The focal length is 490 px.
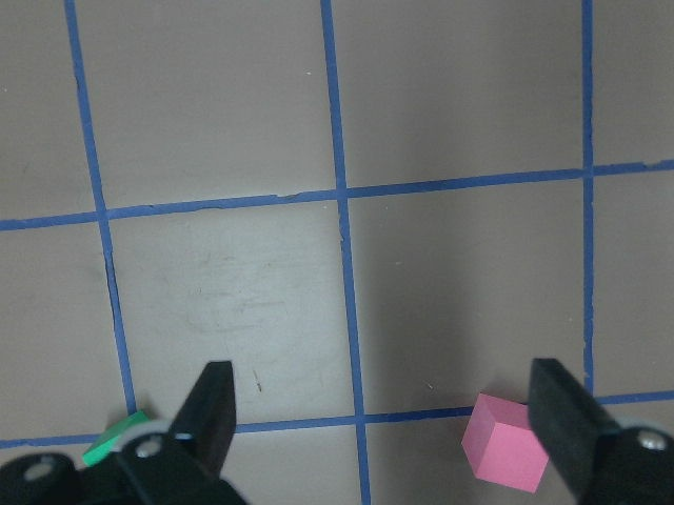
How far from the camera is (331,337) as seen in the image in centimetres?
50.4

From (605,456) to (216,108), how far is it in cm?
44.5

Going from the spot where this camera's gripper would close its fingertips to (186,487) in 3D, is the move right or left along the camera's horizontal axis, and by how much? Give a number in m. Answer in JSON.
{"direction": "left", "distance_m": 0.038}

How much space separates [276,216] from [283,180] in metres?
0.04

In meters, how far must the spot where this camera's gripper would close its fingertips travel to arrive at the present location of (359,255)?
0.33

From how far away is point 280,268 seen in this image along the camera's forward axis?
19.44 inches

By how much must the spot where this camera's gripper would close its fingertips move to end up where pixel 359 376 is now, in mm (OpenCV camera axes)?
(3, 91, 351)

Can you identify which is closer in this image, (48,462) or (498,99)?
(48,462)

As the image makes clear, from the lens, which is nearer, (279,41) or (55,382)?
(279,41)

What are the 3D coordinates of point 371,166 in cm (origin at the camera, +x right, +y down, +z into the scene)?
(2.5, -8.1, 47.7)

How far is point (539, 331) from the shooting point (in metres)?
0.50

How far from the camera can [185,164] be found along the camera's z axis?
47.9cm

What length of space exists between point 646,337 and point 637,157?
0.18m

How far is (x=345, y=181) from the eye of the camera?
480 millimetres

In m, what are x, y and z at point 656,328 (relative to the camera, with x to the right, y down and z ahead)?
(0.316, 0.079, 0.499)

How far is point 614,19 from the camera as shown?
0.45m

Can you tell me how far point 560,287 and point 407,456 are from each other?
237mm

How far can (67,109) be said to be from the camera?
0.47m

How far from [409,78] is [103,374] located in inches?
16.92

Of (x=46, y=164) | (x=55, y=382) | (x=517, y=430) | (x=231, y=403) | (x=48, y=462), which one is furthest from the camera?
(x=55, y=382)

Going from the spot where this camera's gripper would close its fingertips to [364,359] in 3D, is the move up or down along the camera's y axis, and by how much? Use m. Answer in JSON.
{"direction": "down", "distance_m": 0.073}

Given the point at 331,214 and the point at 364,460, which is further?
the point at 364,460

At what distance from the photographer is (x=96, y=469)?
0.10m

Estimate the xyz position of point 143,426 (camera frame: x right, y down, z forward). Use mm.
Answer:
(-205, 179, 500)

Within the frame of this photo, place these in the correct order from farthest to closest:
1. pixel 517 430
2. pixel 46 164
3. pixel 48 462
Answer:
pixel 46 164 → pixel 517 430 → pixel 48 462

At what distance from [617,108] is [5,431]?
70.6 cm

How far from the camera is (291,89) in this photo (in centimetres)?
46.7
